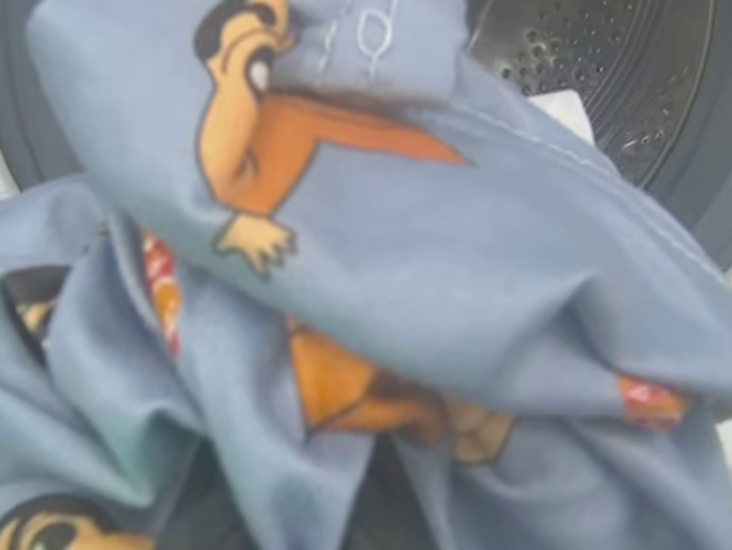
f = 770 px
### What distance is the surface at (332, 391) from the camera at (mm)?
80mm

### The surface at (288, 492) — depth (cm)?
7.6cm

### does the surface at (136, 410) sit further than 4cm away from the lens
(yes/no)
yes

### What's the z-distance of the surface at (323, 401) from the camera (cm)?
8.0cm

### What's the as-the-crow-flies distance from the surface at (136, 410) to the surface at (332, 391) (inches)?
0.8in

